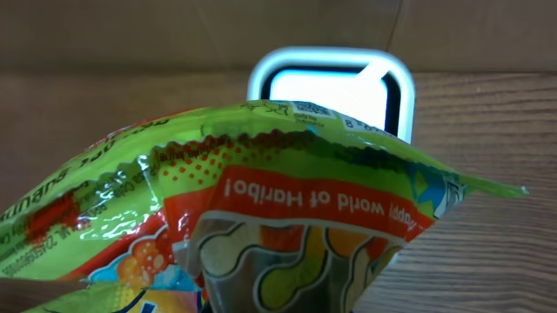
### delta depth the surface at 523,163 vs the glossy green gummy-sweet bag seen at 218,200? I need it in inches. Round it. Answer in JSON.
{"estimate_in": 6}

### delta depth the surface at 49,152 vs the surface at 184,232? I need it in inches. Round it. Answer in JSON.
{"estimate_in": 8}

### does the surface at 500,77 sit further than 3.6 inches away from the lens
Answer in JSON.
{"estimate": true}

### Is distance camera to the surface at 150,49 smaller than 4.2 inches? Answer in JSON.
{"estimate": false}

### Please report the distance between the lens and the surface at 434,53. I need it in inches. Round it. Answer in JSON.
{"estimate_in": 9}

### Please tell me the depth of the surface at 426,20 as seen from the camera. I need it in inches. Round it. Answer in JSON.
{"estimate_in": 8}

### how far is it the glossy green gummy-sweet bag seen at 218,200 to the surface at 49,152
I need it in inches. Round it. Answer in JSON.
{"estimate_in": 12}

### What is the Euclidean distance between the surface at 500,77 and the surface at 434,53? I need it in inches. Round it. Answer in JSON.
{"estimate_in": 2}

